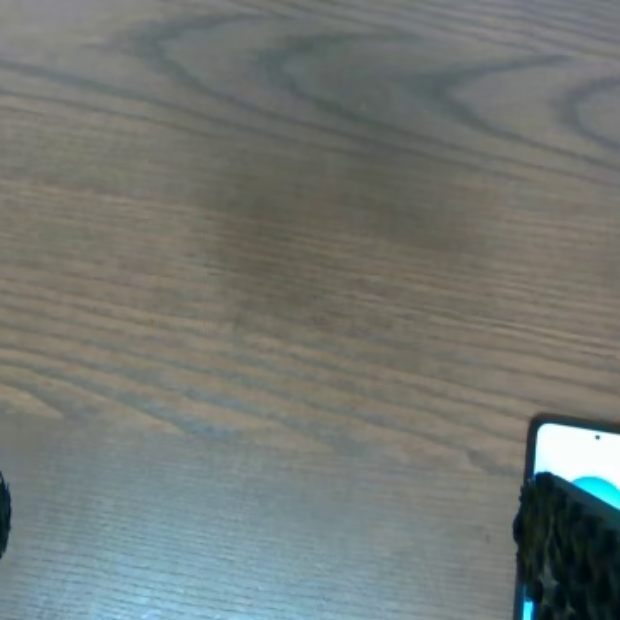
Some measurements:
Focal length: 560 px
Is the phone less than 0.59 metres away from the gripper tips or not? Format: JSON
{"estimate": true}
